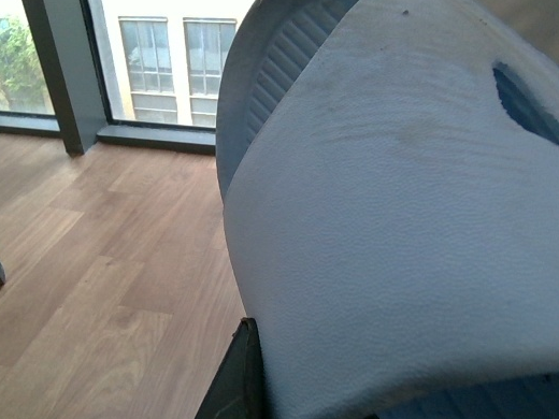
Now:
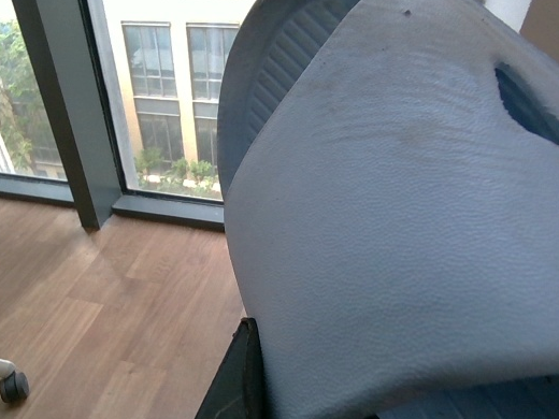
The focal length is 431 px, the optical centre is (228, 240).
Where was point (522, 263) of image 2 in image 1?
moved
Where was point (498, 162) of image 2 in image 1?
moved
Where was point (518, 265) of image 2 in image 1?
moved
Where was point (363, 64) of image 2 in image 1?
moved
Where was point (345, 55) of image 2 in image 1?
moved
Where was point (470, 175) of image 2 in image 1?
moved
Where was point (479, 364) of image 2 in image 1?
on the gripper
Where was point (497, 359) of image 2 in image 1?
on the gripper
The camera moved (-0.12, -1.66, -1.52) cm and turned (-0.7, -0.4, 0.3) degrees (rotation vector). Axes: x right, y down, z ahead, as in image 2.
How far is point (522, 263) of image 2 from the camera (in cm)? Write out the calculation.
In image 1: it moved, so can't triangulate
Estimated depth ≈ 5.9 cm
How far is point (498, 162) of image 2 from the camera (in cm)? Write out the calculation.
In image 1: it moved, so can't triangulate
Estimated depth ≈ 6.7 cm
